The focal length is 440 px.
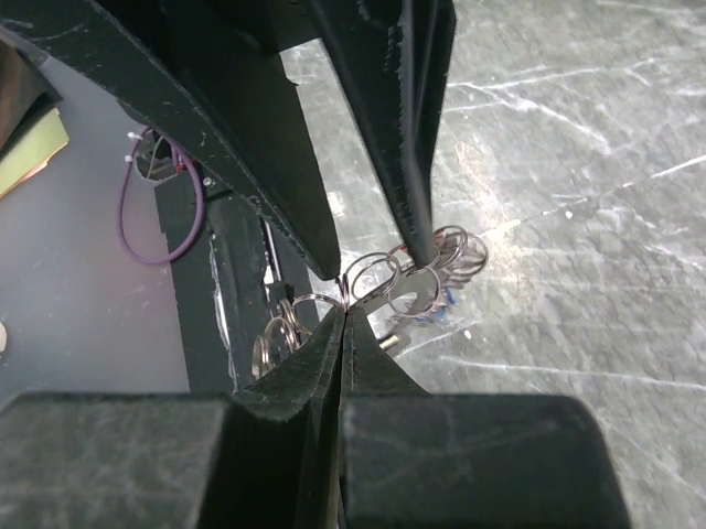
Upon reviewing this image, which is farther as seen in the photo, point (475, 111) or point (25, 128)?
point (25, 128)

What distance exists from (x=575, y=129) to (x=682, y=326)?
0.198 meters

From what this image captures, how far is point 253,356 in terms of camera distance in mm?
422

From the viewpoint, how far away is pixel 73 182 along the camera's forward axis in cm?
57.5

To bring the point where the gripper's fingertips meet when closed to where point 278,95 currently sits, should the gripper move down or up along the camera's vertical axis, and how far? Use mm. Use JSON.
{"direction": "up", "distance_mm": 70}

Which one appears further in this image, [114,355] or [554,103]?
[114,355]

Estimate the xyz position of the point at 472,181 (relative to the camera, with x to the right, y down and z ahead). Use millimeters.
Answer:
(110, -80, 425)

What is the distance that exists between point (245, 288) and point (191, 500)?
0.449 m

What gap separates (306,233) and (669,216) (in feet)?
1.210

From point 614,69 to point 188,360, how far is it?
1.707ft

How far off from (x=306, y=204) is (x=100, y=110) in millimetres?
603

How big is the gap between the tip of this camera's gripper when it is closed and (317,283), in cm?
30.1

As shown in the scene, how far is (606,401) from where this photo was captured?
34.9 centimetres

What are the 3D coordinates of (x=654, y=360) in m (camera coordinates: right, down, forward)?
(0.237, 0.080, 0.346)

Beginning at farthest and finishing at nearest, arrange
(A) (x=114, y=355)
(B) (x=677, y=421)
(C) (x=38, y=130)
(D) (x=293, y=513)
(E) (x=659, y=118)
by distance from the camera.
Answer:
1. (C) (x=38, y=130)
2. (A) (x=114, y=355)
3. (E) (x=659, y=118)
4. (B) (x=677, y=421)
5. (D) (x=293, y=513)

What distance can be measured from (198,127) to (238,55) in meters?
0.027

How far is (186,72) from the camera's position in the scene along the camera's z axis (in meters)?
0.094

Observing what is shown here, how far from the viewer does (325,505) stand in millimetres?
75

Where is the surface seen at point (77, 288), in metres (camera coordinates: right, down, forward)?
(-0.349, 0.032, 0.529)

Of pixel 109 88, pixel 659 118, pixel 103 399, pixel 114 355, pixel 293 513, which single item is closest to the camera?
pixel 103 399

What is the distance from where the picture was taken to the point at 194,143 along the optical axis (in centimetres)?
10.7

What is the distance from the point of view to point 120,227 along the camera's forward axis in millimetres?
530

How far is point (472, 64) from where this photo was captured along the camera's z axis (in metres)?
0.457

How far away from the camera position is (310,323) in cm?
43.8

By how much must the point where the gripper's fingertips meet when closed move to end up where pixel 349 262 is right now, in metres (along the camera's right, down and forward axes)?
(-0.007, -0.018, 0.291)

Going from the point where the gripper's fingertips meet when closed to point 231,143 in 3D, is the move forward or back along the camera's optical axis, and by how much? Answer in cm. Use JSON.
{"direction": "back", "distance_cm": 4.2}
